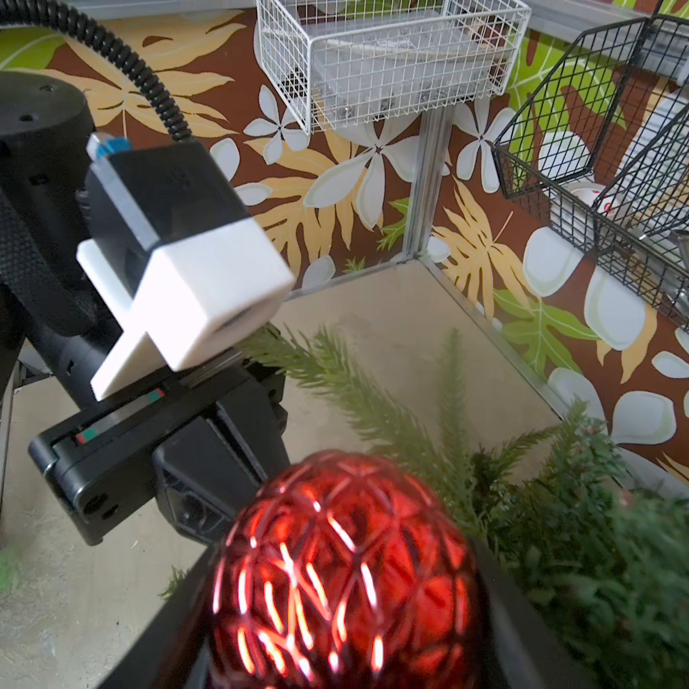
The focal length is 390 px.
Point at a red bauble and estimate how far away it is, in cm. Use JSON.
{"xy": [347, 560], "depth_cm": 6.5}
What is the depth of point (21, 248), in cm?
13.1
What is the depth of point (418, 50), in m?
0.401
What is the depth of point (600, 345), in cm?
50.4
